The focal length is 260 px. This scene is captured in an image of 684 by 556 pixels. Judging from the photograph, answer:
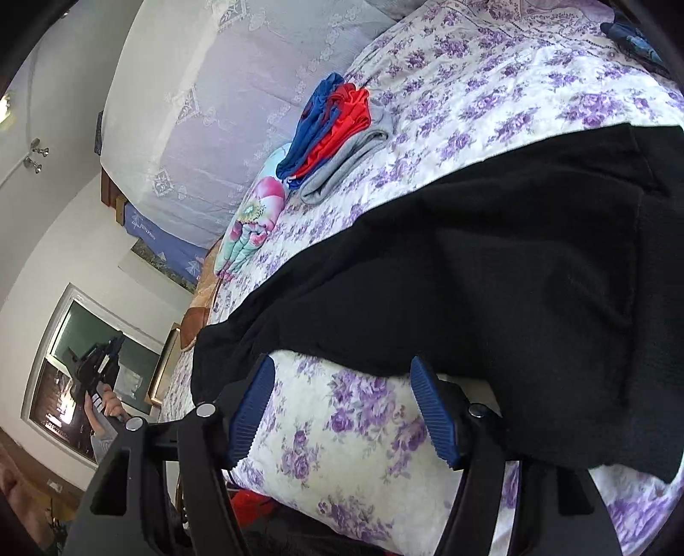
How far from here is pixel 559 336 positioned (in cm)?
7.4

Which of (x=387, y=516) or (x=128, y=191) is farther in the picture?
(x=128, y=191)

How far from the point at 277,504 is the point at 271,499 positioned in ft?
0.041

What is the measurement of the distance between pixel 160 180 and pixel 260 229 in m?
0.830

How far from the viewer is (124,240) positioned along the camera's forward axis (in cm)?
155.0

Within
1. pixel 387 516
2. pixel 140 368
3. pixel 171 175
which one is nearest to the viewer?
pixel 387 516

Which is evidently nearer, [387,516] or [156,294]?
[387,516]

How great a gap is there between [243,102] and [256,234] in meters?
0.540

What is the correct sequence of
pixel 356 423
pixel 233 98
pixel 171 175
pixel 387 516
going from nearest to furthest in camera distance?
1. pixel 387 516
2. pixel 356 423
3. pixel 233 98
4. pixel 171 175

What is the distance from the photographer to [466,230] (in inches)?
5.62

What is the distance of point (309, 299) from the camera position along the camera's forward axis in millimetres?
256

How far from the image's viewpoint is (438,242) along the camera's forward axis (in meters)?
0.164

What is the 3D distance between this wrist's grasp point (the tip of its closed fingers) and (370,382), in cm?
5.3

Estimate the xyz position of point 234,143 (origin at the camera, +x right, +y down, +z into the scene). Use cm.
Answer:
(-44.2, -59.5, 87.2)

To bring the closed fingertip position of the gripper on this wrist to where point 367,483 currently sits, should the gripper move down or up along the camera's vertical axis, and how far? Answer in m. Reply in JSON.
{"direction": "down", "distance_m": 0.079}

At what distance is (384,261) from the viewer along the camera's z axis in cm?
20.4

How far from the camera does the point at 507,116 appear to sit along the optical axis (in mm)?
179

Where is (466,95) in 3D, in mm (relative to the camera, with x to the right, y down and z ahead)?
(172, -277, 266)

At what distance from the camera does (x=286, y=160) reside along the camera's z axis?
0.482 m

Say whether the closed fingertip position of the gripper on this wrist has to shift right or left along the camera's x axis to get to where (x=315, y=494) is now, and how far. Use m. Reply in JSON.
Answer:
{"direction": "left", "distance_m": 0.022}

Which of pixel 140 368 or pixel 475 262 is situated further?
pixel 140 368

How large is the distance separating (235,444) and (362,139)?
488 mm

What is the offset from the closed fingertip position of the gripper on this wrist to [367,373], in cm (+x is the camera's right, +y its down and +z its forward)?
(1.5, 2.0, 4.7)

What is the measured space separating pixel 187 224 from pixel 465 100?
141.8 centimetres

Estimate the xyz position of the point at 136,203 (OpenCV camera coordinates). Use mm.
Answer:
(-1192, -507, 1099)

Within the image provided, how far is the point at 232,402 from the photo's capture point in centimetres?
8.1

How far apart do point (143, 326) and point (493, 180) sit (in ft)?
7.094
